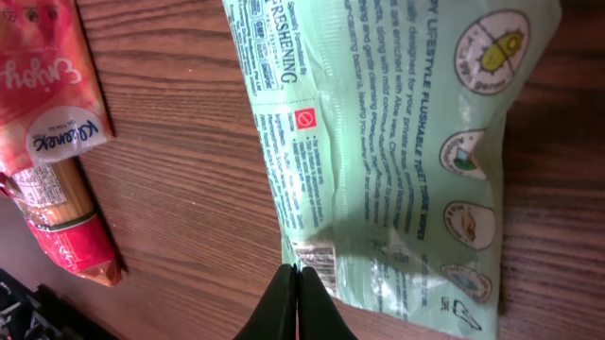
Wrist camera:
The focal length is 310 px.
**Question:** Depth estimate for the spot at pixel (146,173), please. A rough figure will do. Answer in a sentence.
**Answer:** The spot at pixel (146,173) has a depth from the camera of 18 cm.

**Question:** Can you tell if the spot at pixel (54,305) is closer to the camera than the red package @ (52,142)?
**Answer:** nope

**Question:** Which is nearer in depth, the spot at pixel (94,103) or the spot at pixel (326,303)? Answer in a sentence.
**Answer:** Of the spot at pixel (94,103) and the spot at pixel (326,303), the shallower in depth is the spot at pixel (326,303).

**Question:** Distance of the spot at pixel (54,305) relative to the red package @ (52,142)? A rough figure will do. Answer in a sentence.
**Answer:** distance from the red package @ (52,142) to the spot at pixel (54,305) is roughly 43 cm

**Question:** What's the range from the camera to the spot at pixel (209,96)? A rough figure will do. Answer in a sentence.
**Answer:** The estimated depth of the spot at pixel (209,96) from the camera is 13 cm.

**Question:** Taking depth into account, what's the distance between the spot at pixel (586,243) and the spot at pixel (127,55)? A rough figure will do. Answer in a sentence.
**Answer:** The estimated distance from the spot at pixel (127,55) to the spot at pixel (586,243) is 18 cm.

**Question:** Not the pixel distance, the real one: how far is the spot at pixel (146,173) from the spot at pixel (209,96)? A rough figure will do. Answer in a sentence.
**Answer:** The distance of the spot at pixel (146,173) from the spot at pixel (209,96) is about 8 cm.

